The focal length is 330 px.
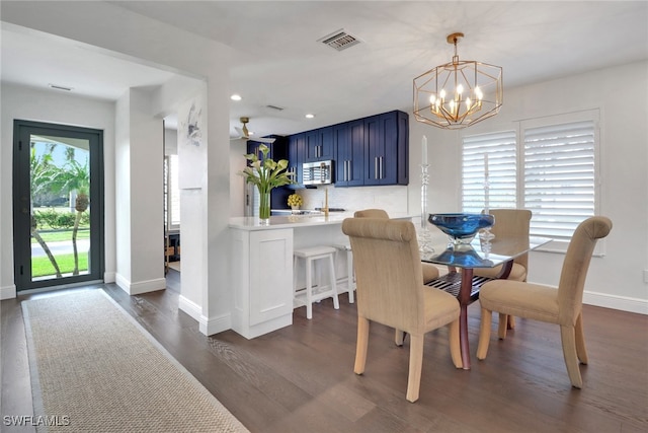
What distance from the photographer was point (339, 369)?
218 centimetres

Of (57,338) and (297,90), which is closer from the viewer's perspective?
(57,338)

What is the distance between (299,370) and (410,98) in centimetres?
354

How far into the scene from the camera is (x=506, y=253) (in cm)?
221

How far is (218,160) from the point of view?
2.77 meters

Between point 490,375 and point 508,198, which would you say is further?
point 508,198

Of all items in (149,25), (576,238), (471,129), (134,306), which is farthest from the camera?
(471,129)

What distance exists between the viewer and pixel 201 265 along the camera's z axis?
3021mm

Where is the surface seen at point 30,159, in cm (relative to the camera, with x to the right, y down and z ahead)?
(-351, -68, 396)

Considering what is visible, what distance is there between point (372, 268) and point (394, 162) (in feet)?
10.4

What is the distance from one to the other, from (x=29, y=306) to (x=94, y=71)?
8.17 ft

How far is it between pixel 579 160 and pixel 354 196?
3.14 meters

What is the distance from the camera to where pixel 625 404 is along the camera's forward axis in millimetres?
1794

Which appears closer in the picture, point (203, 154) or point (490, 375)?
point (490, 375)

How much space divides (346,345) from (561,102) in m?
3.44

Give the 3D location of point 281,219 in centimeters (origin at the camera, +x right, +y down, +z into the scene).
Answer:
(-45, 3, 354)

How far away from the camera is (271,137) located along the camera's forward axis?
6648mm

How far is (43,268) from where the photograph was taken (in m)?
4.08

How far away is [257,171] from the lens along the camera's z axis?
10.3ft

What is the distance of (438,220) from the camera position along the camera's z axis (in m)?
2.45

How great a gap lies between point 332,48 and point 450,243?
1.89m

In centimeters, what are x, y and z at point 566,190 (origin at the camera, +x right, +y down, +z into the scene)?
(262, -28, 357)

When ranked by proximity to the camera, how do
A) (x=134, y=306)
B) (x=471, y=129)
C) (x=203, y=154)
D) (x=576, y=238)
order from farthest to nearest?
(x=471, y=129) > (x=134, y=306) > (x=203, y=154) > (x=576, y=238)
